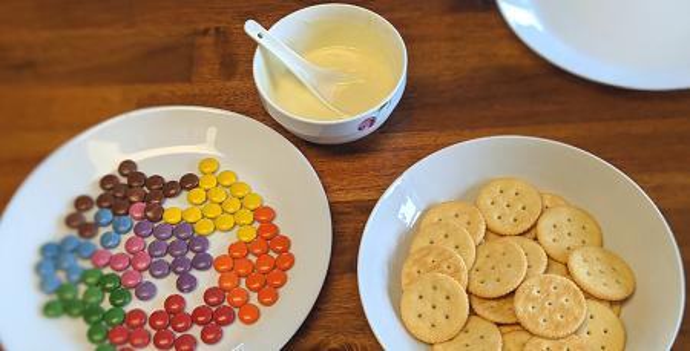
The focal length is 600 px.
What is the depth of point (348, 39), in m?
0.501
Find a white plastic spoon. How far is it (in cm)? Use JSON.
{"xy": [299, 65], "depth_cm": 47.1}
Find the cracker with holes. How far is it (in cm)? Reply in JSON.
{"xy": [434, 307], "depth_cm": 40.0}
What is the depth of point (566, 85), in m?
0.509
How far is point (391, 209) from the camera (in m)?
0.436
